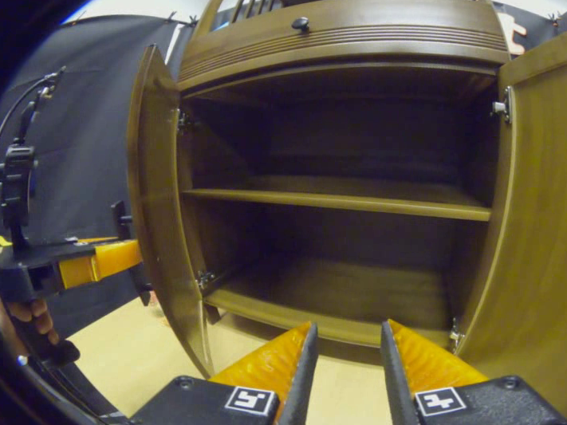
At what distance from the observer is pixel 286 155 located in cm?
60.3

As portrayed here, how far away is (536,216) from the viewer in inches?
5.45

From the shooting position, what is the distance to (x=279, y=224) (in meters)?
0.673

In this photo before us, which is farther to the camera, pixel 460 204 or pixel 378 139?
pixel 378 139

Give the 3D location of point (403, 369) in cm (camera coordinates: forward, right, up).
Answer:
(8.1, 4.7, -7.7)

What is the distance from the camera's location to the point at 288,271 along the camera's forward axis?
1.902 feet

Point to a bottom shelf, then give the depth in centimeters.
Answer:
(332, 296), 46.2 centimeters

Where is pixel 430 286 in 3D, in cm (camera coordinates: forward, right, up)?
(44.3, 29.5, -17.5)

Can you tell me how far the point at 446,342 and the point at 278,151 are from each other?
22.39 inches

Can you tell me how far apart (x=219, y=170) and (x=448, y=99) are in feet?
1.624

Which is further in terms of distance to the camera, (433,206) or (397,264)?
(397,264)

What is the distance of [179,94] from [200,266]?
1.205 ft

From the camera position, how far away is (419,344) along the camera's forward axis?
9.9cm

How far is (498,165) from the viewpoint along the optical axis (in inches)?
8.41

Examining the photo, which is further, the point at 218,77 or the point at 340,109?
the point at 340,109

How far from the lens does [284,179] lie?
1.679ft

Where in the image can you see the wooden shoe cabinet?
(348, 28)

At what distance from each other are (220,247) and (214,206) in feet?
0.335

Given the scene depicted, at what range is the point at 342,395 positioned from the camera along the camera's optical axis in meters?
0.308
